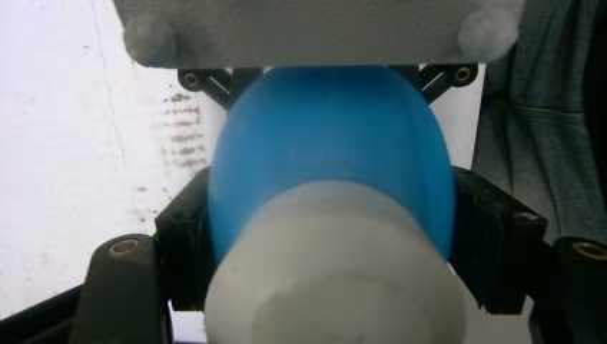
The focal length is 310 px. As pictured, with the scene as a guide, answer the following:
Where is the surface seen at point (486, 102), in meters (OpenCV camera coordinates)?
(0.244, -0.094, 0.414)

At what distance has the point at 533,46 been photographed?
0.32m

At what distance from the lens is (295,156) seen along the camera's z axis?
7.4 centimetres

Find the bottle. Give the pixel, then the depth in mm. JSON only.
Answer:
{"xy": [329, 165], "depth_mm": 72}

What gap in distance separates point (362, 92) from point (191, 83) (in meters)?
0.07

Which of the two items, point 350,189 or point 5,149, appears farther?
point 5,149

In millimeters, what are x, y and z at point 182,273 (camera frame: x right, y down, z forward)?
(-29, 24, 75)

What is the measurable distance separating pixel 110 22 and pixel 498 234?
29.5cm

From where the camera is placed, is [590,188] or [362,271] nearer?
[362,271]

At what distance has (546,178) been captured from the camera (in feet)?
1.15

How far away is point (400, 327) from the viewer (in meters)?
0.05

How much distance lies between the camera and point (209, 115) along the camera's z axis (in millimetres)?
259

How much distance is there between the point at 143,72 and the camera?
25.4cm

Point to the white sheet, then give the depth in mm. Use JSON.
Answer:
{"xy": [65, 144], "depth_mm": 280}

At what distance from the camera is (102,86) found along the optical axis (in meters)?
0.26

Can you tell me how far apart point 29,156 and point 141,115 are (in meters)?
0.12

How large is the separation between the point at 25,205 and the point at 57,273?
0.08 meters

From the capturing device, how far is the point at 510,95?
363 millimetres

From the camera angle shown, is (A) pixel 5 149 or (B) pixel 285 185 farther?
(A) pixel 5 149

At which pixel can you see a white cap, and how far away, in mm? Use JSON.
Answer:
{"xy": [329, 280], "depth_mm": 49}
